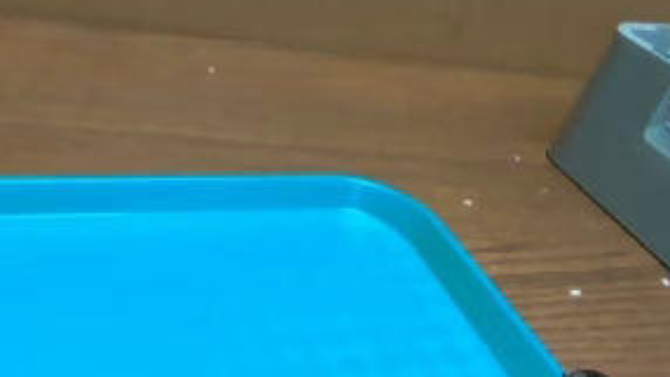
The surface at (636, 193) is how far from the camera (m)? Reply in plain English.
Roughly 0.522m.
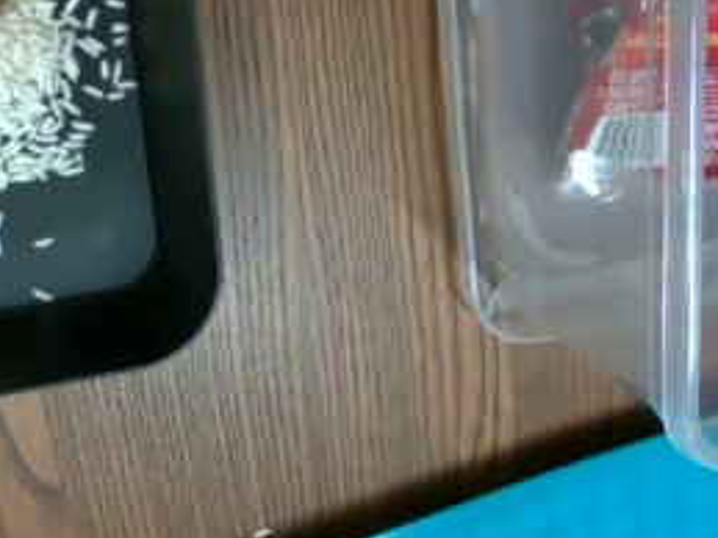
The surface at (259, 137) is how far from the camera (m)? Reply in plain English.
Roughly 0.271m.
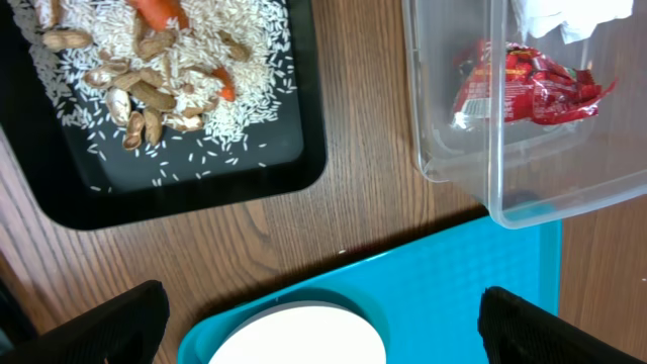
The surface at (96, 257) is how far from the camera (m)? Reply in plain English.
Roughly 0.260m.
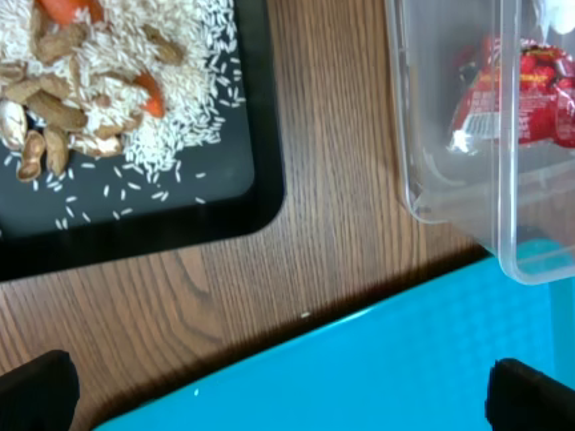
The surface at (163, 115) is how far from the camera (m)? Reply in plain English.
Roughly 0.237m.
